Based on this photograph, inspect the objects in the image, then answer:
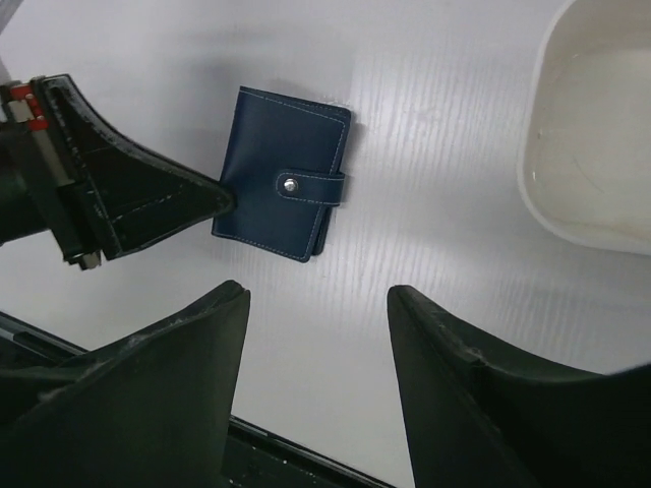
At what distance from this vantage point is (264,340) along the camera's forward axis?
0.321 metres

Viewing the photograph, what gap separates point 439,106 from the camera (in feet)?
0.811

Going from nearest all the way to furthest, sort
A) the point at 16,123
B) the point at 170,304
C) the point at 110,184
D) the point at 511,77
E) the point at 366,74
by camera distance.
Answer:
the point at 16,123 → the point at 110,184 → the point at 511,77 → the point at 366,74 → the point at 170,304

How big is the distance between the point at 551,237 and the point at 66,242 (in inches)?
10.64

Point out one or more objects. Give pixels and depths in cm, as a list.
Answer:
- card holder [282,188]: 27.3 cm

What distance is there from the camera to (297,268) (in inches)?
11.84

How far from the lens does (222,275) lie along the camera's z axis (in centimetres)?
32.6

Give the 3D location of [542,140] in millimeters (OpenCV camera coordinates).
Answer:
(132, -57, 225)

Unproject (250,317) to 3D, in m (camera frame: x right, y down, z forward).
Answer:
(-0.051, 0.062, 0.323)

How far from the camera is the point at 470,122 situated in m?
0.242

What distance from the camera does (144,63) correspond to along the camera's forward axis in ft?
1.055

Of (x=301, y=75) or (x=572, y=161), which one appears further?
(x=301, y=75)

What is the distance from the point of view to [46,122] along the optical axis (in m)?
0.183

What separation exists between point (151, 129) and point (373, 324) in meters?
0.236

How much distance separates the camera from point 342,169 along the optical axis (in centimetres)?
27.6

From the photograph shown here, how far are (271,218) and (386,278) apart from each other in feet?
0.295

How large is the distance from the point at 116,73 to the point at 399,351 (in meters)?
0.332

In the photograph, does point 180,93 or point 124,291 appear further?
point 124,291
